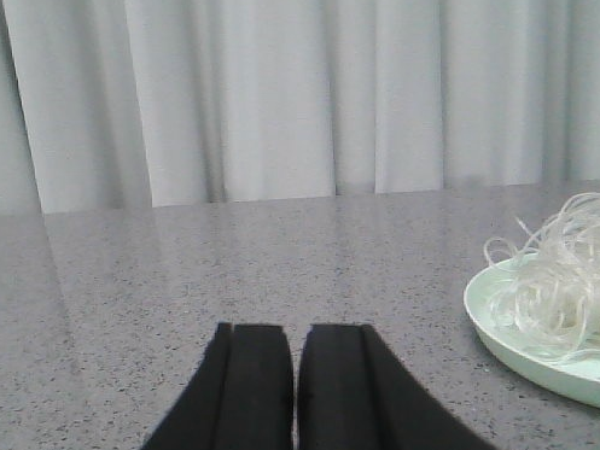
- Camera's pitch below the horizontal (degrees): 16 degrees
